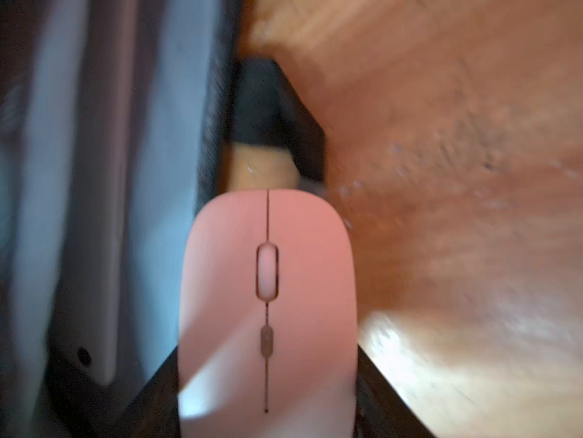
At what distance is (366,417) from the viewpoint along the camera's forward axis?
0.06m

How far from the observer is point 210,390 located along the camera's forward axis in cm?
6.2

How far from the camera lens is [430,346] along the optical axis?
0.11m

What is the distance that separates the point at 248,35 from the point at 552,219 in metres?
0.14

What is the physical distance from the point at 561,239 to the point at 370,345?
0.257ft

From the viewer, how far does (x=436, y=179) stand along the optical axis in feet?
0.33

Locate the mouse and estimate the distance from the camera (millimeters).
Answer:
(267, 283), 68 millimeters

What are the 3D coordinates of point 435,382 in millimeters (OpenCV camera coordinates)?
(61, 65, 111)

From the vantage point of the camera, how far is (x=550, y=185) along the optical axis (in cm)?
8.7

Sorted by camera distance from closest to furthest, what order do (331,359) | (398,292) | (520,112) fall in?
(331,359) < (520,112) < (398,292)

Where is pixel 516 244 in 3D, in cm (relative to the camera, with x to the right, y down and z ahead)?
(7.8, 0.8, 9.3)

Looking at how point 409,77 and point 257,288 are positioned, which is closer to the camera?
point 257,288

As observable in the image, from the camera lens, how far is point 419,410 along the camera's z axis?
11.6 cm

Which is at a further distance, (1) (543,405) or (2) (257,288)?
(1) (543,405)

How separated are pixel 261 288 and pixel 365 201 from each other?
0.06m

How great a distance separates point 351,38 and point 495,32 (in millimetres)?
47

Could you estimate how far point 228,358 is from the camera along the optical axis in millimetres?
63

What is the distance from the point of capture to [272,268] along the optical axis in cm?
6.9
